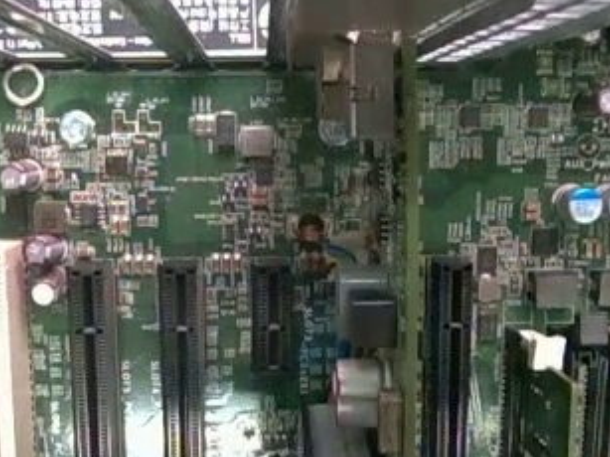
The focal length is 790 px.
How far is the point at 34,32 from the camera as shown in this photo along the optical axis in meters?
0.13

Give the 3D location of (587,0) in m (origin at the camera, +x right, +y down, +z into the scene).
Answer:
(0.032, -0.026, 0.090)

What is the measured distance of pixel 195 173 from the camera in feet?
0.58

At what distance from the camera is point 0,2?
0.319 ft

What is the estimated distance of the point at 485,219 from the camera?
0.18 m

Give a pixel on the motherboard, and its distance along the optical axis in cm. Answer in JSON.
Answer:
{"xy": [201, 217], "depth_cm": 17.9}

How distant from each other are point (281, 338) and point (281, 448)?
1.14 inches

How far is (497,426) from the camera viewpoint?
0.19 meters

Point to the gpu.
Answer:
(362, 336)

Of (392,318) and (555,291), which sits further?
(555,291)

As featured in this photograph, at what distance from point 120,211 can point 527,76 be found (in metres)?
0.10

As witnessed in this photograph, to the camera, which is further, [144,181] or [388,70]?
[144,181]

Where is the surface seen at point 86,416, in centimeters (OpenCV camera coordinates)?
(-5.1, 4.4, 18.1)

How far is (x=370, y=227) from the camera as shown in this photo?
0.18 meters

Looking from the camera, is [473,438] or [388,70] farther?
[473,438]

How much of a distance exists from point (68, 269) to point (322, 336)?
0.06 m

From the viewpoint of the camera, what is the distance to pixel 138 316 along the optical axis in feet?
0.59

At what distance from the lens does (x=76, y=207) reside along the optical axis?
0.582ft

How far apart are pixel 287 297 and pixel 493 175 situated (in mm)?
55
